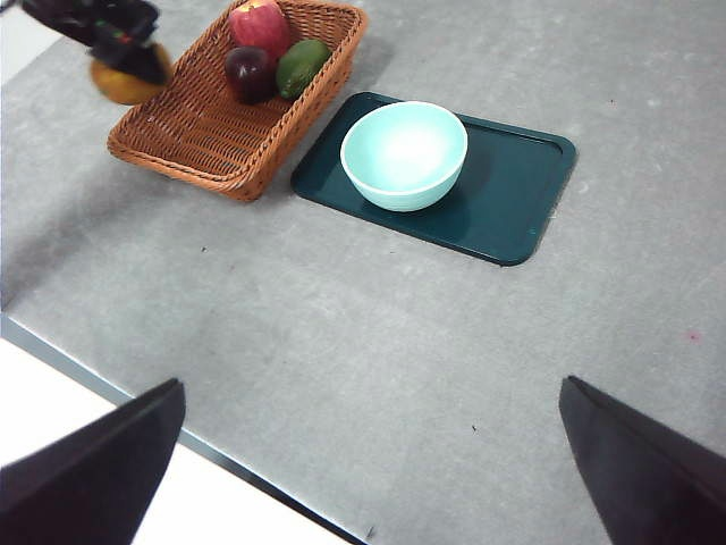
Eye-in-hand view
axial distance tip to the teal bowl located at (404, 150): 17in
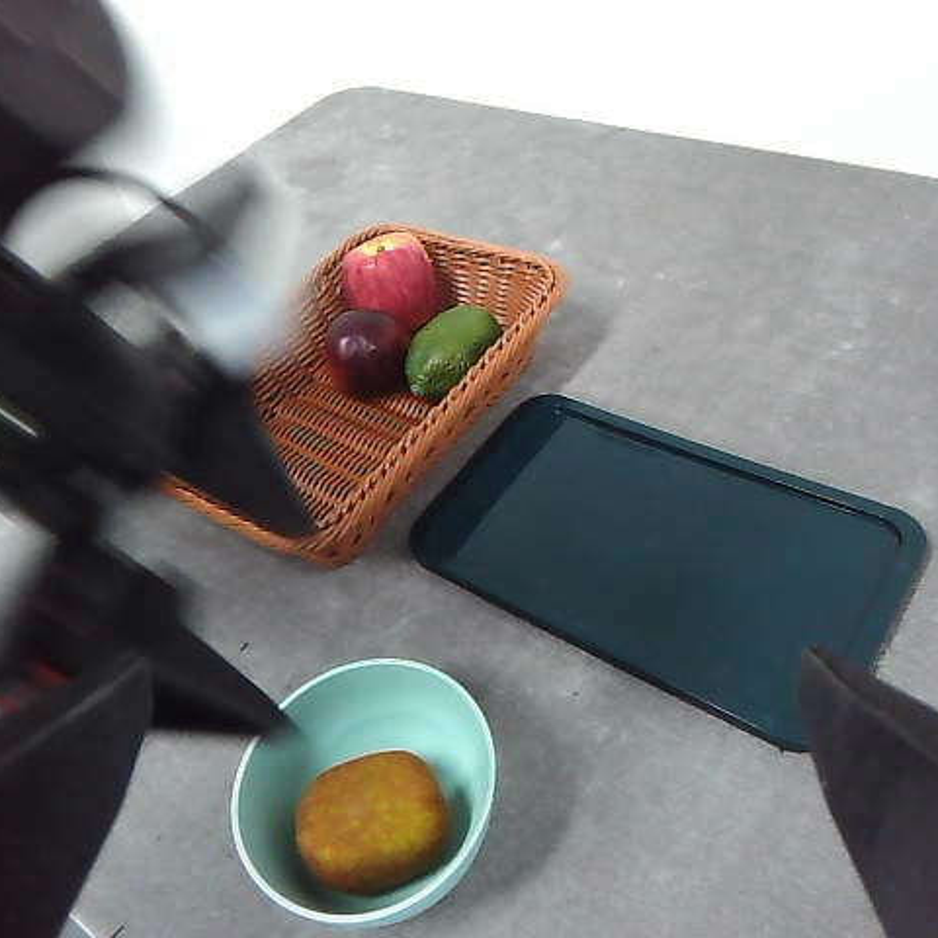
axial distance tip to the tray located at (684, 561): 14in
